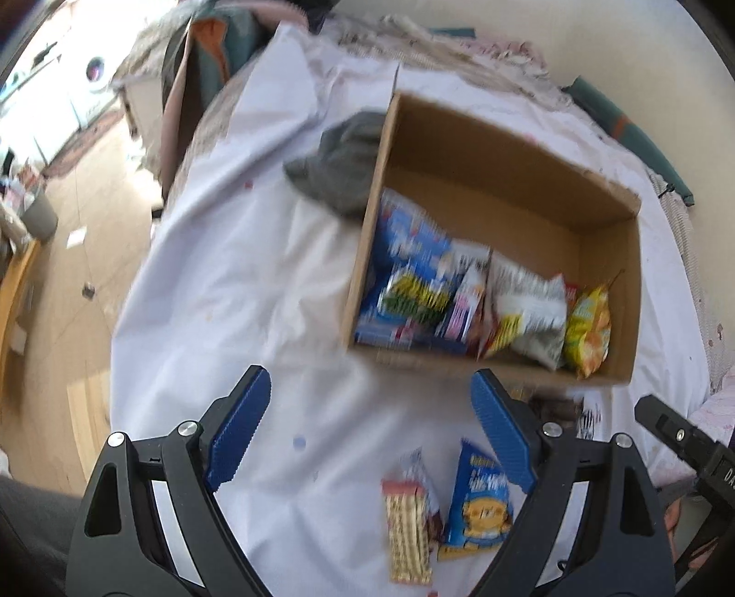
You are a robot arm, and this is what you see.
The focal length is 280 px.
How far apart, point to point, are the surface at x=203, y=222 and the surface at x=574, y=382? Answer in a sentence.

The vector from the surface at x=203, y=222 to the surface at x=574, y=382 has a length of 379 millimeters.

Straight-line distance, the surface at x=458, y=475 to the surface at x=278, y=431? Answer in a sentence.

The distance from the surface at x=458, y=475 to the surface at x=278, y=431 is 143 millimeters.

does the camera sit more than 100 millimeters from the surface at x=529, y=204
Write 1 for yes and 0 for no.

1

